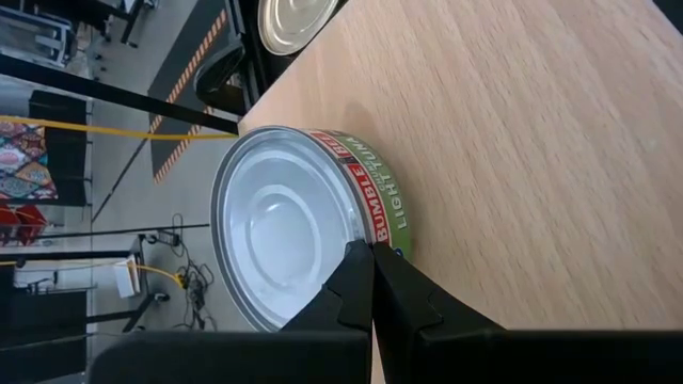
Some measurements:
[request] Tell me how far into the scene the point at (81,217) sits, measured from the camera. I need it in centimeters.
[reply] 380.7 cm
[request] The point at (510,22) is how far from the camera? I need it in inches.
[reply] 4.6 in
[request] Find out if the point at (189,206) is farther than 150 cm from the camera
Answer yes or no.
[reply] yes
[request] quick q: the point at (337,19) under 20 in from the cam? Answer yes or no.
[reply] yes
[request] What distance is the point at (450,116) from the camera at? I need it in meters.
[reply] 0.128 m
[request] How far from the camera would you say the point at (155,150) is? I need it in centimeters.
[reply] 278.4 cm
